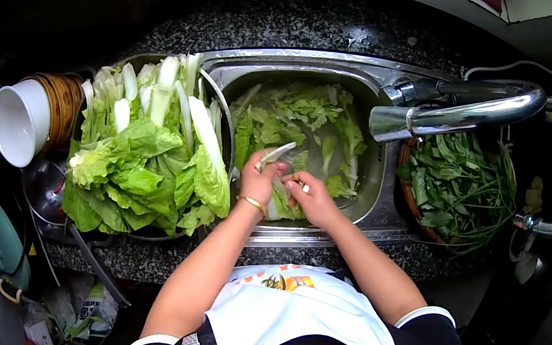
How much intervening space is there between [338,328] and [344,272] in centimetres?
33.1

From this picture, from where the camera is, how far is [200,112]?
349 mm

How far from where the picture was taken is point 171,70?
1.069 feet

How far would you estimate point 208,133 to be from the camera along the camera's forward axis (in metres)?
0.350

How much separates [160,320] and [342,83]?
54.7 cm

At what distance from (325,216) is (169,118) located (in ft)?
0.956

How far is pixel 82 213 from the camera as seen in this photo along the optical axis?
34.3 cm

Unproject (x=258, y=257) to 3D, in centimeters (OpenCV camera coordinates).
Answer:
(-3.6, 16.9, 49.0)

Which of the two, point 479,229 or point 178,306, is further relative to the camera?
point 479,229

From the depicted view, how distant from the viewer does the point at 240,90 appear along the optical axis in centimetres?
52.7

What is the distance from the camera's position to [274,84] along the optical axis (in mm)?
522

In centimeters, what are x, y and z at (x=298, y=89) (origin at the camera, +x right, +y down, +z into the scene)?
(4.6, -17.8, 52.4)

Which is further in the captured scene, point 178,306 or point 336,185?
point 336,185

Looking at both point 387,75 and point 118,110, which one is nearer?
point 118,110

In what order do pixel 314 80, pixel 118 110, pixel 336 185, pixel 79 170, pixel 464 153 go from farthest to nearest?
1. pixel 336 185
2. pixel 314 80
3. pixel 464 153
4. pixel 118 110
5. pixel 79 170

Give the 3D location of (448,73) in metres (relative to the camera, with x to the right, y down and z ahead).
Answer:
(0.353, -0.217, 0.415)

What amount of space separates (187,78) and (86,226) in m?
0.303

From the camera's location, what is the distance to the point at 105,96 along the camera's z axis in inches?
12.59

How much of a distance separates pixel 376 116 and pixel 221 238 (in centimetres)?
29.3

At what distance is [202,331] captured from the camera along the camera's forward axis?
0.668 ft

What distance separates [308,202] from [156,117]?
27.8 centimetres

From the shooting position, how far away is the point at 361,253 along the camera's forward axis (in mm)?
384

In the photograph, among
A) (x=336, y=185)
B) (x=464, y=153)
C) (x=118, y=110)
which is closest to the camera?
(x=118, y=110)
